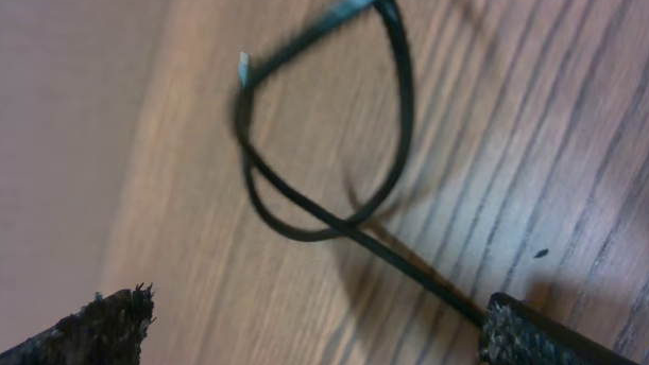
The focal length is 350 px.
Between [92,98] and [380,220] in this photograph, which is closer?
[380,220]

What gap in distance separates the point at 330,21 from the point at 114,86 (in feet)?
0.674

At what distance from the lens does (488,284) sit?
0.126 meters

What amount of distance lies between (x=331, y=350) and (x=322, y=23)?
16.7 cm

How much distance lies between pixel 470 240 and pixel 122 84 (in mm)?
295

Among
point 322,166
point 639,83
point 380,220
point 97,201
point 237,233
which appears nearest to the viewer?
point 639,83

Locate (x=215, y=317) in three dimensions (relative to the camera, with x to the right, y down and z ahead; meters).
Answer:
(-0.069, 0.085, 0.214)

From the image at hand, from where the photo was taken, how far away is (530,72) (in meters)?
0.125

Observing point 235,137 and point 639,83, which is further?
point 235,137

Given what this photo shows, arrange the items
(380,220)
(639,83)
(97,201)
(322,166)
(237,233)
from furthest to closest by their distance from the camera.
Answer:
(97,201) → (237,233) → (322,166) → (380,220) → (639,83)

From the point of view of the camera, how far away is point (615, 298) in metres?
0.105

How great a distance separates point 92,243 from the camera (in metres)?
0.310

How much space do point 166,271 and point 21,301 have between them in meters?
0.145

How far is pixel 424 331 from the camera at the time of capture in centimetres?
13.7

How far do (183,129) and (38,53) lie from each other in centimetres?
11.3

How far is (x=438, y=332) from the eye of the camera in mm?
134

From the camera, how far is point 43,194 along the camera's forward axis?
10.62 inches

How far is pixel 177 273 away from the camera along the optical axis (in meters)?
0.242

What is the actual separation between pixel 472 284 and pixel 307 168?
0.311ft

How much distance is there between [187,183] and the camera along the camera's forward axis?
0.246 meters

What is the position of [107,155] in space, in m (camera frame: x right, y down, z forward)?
(-0.190, -0.024, 0.296)

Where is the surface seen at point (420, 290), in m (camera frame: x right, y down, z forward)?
(0.039, 0.044, 0.140)

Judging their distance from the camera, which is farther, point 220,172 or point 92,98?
point 92,98
